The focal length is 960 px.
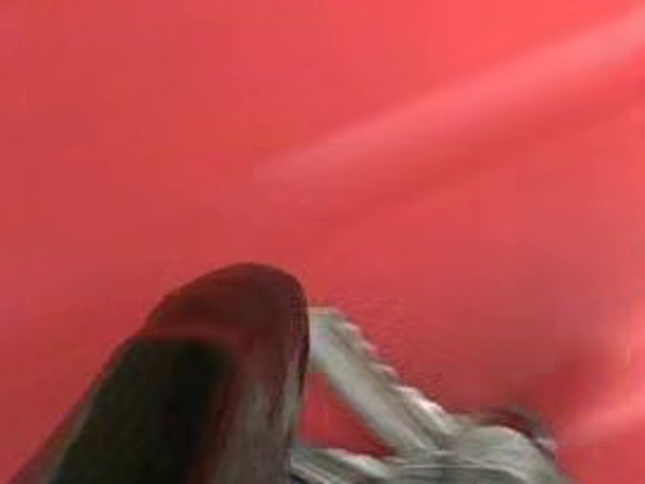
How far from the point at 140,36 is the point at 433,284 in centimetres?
5.1

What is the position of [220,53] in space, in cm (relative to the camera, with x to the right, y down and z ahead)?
(-1.3, -2.5, 13.2)

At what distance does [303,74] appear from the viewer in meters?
0.130

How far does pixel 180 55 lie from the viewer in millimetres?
132

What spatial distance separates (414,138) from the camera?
0.414 ft

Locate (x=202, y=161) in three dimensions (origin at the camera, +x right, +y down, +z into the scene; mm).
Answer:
(-15, -10, 128)

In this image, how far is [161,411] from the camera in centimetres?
6.8

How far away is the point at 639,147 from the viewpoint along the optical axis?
12.6 cm

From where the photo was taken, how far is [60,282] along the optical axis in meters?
0.124

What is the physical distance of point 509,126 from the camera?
0.415ft

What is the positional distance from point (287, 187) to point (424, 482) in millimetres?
42

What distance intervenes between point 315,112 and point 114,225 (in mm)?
29

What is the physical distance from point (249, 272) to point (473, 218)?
0.119ft

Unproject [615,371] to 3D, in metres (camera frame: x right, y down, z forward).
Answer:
(0.036, 0.016, 0.115)

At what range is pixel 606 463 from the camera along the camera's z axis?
0.111 meters

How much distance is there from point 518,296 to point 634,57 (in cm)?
3.9

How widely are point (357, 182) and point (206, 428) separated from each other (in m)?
0.062

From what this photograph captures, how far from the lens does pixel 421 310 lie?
0.387 feet
